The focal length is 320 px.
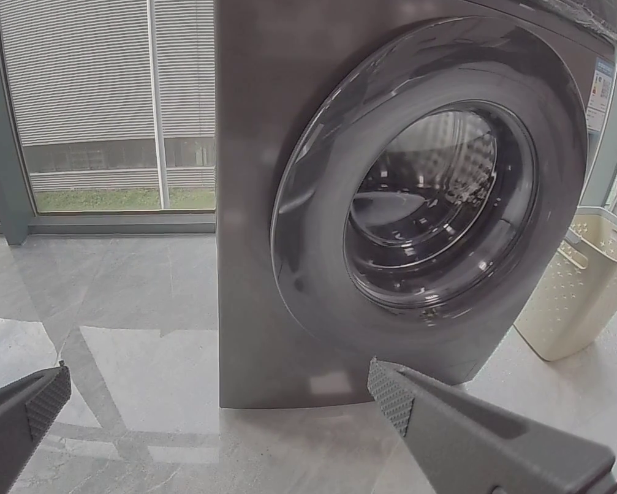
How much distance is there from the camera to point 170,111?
90.0 cm

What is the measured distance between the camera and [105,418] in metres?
0.513

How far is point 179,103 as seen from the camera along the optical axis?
2.927ft

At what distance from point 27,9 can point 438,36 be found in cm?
114.3

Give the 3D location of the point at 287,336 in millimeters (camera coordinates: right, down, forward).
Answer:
(-29, 136, 484)

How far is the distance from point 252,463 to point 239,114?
586 millimetres

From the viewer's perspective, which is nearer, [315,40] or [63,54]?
[315,40]

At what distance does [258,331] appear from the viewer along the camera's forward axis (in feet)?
1.523

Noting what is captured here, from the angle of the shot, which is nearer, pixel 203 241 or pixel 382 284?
pixel 382 284

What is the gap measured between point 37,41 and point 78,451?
1.159 m

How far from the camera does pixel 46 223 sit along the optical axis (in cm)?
92.7

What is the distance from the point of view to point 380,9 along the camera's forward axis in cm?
25.5

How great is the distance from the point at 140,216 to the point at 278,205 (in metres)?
0.929

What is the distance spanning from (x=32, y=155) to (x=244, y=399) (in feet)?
3.584

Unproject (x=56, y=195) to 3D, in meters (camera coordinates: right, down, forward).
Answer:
(-0.941, -0.182, 0.939)

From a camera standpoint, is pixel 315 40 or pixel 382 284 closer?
pixel 315 40

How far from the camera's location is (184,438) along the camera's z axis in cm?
53.6

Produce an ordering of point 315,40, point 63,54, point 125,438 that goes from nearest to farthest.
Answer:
point 315,40, point 125,438, point 63,54

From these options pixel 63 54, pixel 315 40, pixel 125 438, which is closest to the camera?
pixel 315 40

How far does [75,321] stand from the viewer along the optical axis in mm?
679

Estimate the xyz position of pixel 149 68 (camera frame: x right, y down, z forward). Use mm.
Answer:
(-470, -559, 801)

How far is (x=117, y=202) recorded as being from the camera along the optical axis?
1.031 m

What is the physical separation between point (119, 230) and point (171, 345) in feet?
1.858
